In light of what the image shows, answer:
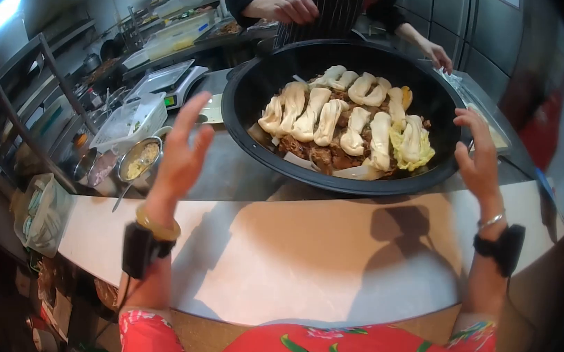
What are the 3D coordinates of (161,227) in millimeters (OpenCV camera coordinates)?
(-160, 68, 245)

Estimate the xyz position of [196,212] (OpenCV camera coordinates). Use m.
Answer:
(-0.179, 0.078, 0.416)

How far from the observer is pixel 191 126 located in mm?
240

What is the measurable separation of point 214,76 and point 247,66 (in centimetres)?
60.0

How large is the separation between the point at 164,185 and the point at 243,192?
0.806ft

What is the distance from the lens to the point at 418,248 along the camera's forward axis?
1.024 ft

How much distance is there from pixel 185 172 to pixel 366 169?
275 millimetres

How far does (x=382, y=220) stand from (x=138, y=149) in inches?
25.45

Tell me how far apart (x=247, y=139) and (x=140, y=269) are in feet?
0.773

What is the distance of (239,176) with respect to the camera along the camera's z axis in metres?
0.505

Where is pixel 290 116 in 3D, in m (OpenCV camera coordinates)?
(0.017, -0.117, 0.406)

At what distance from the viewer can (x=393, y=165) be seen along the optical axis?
1.195 feet

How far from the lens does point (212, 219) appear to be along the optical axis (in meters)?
0.403

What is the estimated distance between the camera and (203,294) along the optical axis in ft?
1.033

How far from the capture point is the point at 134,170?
504 millimetres

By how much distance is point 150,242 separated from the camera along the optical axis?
0.700 feet

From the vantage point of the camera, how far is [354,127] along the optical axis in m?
0.370

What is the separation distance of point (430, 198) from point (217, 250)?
1.435 feet
